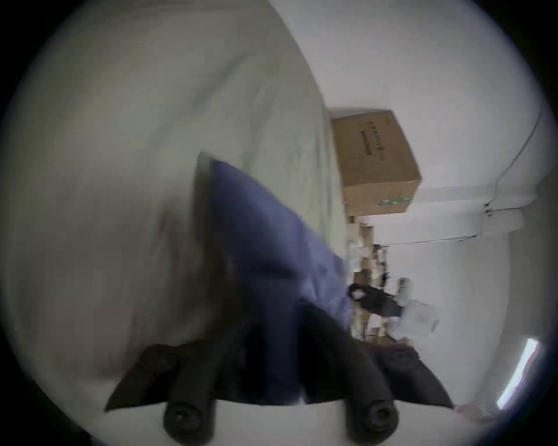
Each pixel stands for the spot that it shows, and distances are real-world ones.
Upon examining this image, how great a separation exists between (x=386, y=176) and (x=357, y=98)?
58.8 centimetres

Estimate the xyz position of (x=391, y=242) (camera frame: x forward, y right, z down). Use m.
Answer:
(2.683, 2.138, 0.353)

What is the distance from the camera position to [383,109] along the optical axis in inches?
33.19

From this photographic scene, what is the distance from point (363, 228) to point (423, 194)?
41.53 inches

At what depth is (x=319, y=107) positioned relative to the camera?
54.2 centimetres

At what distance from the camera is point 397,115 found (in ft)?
2.754

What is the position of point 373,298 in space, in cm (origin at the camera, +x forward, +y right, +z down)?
(27.4, 18.8, 14.8)

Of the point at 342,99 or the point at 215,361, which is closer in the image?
the point at 215,361

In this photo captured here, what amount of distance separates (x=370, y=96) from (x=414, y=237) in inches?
105.86

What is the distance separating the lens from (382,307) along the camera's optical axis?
0.831ft

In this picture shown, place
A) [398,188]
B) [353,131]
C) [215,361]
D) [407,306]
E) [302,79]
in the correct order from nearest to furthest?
[215,361] < [407,306] < [302,79] < [398,188] < [353,131]

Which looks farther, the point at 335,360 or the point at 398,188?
the point at 398,188

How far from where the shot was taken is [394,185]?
770 millimetres

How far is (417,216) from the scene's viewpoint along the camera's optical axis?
6.658 feet

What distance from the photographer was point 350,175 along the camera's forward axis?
2.850 ft

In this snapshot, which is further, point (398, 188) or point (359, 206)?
point (359, 206)

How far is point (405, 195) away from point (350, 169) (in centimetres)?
40.6

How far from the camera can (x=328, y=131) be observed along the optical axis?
0.678 metres

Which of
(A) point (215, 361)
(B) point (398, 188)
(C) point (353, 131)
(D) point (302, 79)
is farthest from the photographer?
(C) point (353, 131)

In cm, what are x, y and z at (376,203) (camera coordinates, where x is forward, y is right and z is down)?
(100.2, 66.0, -13.7)

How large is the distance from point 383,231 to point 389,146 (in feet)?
6.989

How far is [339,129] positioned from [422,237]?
104.84 inches

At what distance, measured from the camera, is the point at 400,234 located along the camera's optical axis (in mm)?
2447
